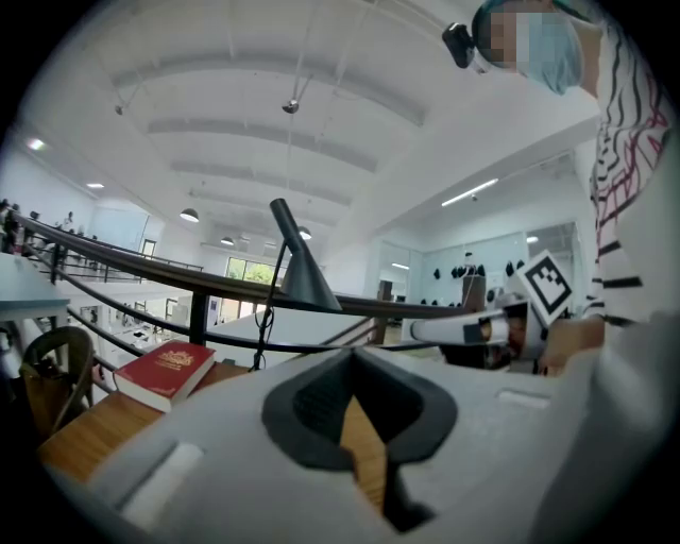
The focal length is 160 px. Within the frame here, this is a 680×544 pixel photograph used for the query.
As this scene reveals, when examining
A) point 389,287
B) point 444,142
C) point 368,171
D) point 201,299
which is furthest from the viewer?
point 368,171

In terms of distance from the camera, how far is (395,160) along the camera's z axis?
270.2 centimetres

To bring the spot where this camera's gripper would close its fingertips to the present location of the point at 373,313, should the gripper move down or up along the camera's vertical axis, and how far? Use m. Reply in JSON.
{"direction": "down", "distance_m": 0.157}

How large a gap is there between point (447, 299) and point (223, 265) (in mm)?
8158

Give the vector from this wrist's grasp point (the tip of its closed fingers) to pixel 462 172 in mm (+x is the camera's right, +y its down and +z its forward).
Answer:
(1152, -1026, 1146)

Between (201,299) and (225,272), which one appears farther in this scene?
(225,272)

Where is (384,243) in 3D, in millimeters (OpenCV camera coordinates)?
(953, -658, 4027)

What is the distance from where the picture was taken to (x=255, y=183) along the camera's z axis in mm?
3908

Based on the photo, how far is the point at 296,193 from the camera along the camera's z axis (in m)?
4.36

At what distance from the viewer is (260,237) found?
6302 mm

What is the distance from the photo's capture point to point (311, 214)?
554.9 cm

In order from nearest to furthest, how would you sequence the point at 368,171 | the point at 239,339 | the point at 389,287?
the point at 239,339 < the point at 389,287 < the point at 368,171

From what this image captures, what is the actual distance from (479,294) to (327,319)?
1890 millimetres

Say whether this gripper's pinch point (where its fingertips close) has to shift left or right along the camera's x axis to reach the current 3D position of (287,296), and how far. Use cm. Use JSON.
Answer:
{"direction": "left", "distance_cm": 24.0}

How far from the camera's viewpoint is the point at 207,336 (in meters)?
0.50

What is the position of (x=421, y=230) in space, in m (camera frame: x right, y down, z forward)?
(2.110, -1.121, 4.252)

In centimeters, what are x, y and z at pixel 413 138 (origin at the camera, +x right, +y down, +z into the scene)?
(115.5, -226.7, 219.7)

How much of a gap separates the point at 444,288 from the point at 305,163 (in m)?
4.42

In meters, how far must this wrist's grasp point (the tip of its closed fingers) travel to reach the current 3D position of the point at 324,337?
2.28

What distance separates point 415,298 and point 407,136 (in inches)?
146.08

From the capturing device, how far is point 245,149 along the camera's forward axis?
2832 mm

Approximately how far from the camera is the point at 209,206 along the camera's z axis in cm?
463.5

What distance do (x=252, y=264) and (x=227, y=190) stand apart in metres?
3.25

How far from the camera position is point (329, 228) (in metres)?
6.33

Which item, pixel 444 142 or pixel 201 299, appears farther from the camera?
pixel 444 142

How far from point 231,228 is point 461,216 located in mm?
8326

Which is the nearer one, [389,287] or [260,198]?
[389,287]
